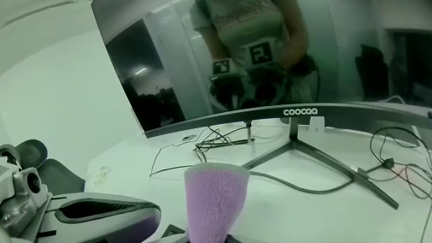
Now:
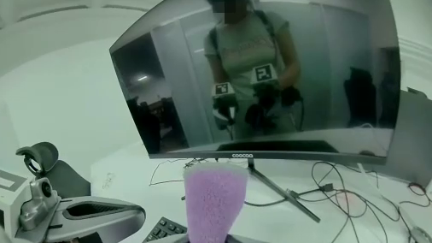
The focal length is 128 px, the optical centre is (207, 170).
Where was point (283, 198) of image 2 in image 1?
[349, 180]
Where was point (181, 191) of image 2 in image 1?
hidden
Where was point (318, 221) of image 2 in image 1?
[397, 206]
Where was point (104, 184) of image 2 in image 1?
[97, 180]
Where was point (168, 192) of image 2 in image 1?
[176, 184]
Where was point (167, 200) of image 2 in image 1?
[175, 195]
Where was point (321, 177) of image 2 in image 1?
[378, 151]
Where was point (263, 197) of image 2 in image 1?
[320, 180]
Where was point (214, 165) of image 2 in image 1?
moved
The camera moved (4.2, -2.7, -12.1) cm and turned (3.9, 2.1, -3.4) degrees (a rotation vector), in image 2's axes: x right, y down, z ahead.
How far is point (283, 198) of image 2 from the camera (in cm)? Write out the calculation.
In image 1: (349, 180)
Lens distortion: too large to triangulate
Depth by eye ≈ 26.9 cm
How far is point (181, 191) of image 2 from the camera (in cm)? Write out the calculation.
In image 1: hidden, so can't triangulate
Depth by eye ≈ 39.2 cm
